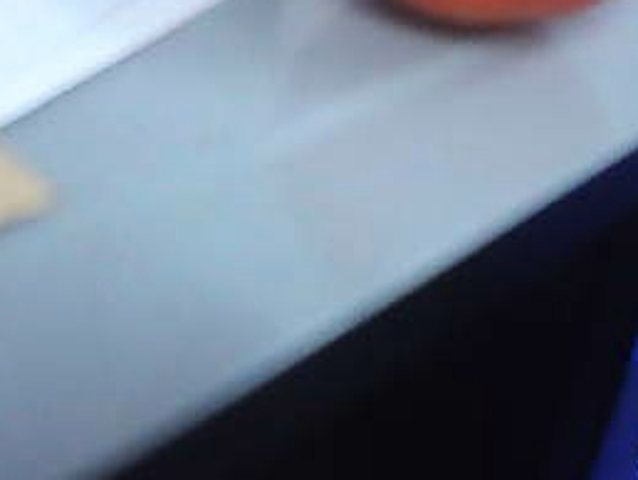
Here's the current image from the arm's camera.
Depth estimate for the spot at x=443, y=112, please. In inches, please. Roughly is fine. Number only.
8

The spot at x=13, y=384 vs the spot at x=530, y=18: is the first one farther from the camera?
Nope.

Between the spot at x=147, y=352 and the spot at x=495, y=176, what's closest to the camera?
spot at x=147, y=352

